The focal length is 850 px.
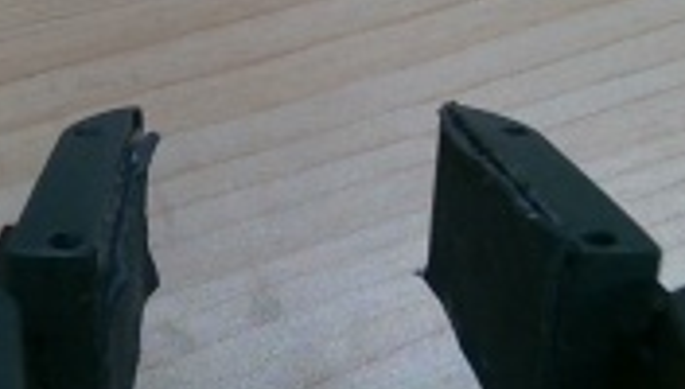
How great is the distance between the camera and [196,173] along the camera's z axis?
15.8 centimetres

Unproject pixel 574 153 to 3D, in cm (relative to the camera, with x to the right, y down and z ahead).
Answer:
(4.4, -0.8, 17.4)

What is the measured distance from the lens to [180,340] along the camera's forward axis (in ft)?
0.472

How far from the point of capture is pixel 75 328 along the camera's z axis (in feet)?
0.238

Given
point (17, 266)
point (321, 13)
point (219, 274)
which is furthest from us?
point (321, 13)

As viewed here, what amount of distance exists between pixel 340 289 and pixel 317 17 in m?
0.060

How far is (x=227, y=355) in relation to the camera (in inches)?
5.67

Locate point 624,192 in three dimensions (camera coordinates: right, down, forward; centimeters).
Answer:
(5.3, -0.1, 17.2)

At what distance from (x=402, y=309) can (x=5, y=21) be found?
98mm

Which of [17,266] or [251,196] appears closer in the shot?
[17,266]

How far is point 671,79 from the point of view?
18.7 centimetres

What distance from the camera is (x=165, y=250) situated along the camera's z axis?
0.150 metres

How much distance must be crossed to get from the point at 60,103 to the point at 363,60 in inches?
2.46

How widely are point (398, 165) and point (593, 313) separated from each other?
0.090 m

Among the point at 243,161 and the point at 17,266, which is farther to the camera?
the point at 243,161

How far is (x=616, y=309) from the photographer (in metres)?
0.079

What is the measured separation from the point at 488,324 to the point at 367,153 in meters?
0.075

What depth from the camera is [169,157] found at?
15.8 cm

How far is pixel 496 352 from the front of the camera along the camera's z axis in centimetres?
9.3

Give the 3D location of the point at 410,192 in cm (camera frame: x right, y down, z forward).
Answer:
(1.2, -0.1, 16.4)

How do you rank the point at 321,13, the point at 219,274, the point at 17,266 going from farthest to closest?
the point at 321,13
the point at 219,274
the point at 17,266
